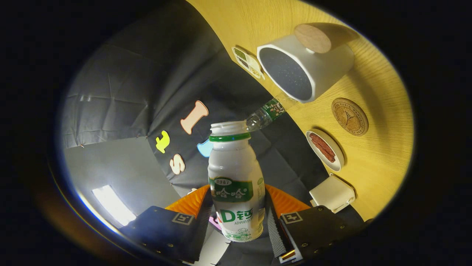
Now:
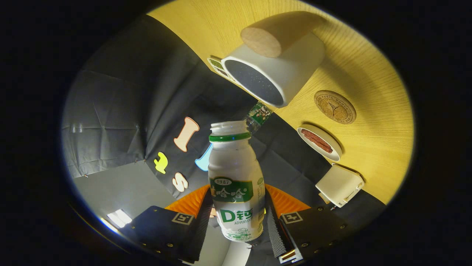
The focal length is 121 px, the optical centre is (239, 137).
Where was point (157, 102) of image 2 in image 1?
[171, 81]
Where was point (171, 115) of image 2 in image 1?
[183, 97]
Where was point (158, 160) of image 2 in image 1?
[160, 138]
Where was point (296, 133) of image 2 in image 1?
[303, 136]
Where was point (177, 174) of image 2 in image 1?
[176, 156]
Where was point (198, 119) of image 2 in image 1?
[208, 104]
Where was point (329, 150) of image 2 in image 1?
[332, 160]
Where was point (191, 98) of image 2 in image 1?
[207, 83]
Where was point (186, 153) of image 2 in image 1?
[190, 135]
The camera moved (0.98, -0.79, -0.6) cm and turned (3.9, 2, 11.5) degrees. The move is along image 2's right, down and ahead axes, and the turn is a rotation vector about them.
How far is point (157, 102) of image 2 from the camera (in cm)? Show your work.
Match in image 1: (171, 81)
Lens distortion: too large to triangulate
Depth ≈ 72.5 cm
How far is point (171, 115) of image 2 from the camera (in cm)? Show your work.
Match in image 1: (183, 97)
Lens distortion: too large to triangulate
Depth ≈ 86.0 cm
